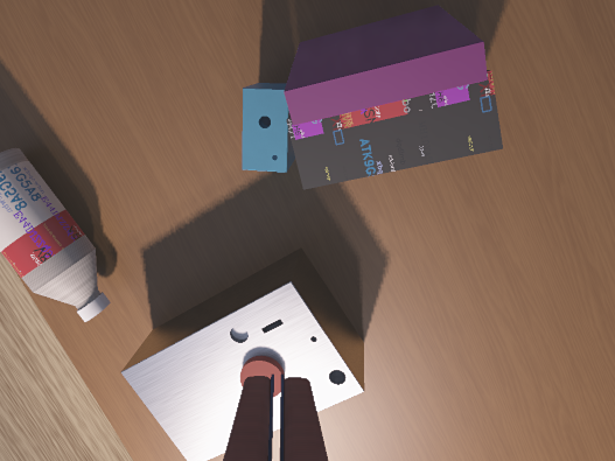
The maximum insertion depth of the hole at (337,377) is 0.011 m.
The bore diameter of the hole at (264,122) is 0.010 m.
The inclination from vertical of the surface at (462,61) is 78°.
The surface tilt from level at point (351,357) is 90°.
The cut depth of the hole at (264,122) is 0.015 m.
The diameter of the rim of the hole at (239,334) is 0.016 m.
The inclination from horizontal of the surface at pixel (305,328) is 0°.
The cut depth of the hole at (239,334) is 0.005 m.
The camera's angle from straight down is 20°.
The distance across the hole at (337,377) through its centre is 0.015 m.
